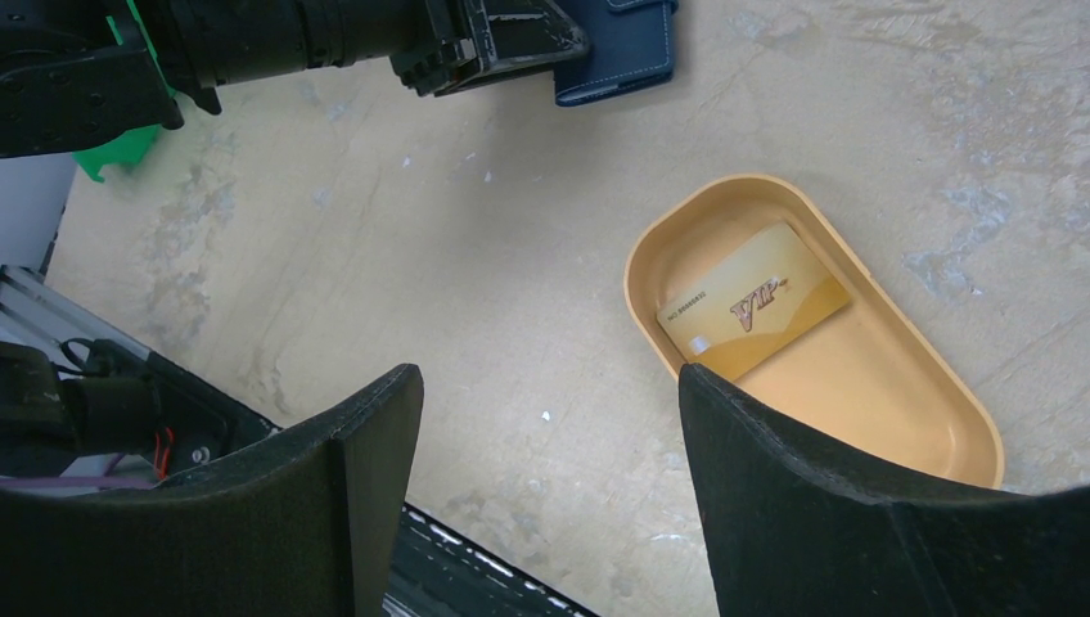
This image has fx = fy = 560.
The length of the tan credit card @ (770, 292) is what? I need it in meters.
About 0.085 meters.

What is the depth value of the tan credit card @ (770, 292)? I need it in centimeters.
About 29.5 centimeters.

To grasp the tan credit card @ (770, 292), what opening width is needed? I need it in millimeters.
About 55 millimeters.

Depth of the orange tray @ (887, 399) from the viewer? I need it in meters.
About 0.277 meters.

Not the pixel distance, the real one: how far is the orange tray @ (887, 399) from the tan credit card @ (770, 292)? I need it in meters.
About 0.077 meters.

